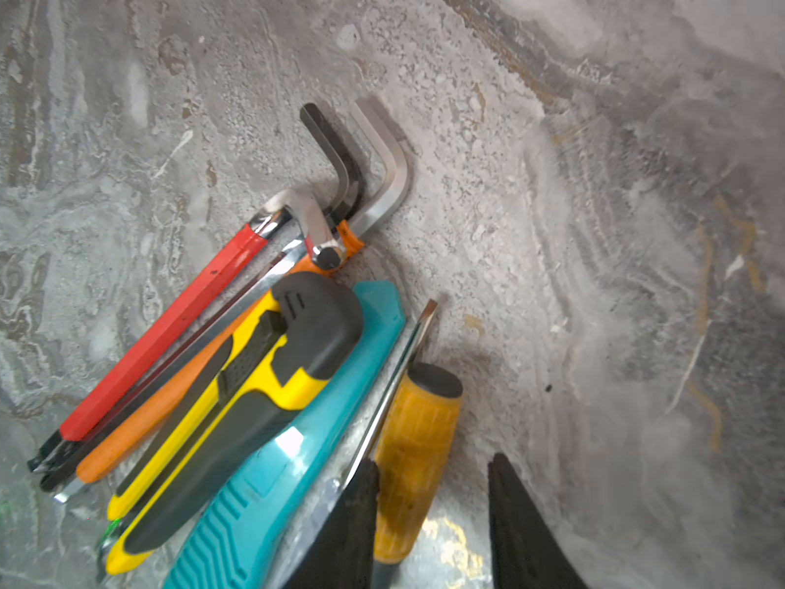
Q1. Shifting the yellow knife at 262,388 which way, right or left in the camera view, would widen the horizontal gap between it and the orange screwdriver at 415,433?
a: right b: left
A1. b

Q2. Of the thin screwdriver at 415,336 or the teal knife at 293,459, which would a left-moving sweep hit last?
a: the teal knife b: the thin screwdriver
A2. a

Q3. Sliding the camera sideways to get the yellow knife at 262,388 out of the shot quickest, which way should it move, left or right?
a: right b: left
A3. a

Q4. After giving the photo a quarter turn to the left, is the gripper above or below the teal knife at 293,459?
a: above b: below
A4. a

